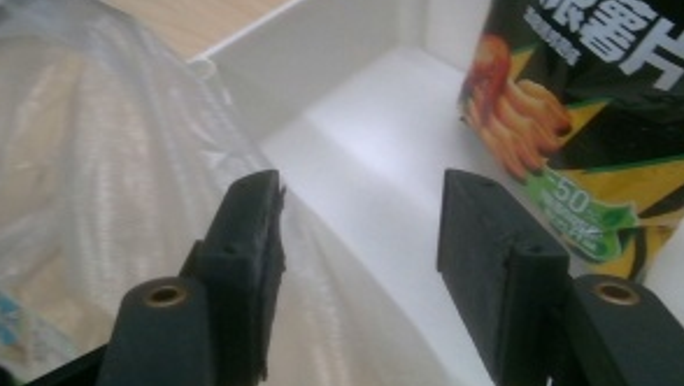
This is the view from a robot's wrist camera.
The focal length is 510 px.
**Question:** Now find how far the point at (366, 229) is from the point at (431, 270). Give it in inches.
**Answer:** ~1.7 in

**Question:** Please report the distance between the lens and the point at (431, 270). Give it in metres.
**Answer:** ~0.273 m

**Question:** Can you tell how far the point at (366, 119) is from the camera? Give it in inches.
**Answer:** ~13.4 in

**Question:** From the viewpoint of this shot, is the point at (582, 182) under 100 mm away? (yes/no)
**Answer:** no

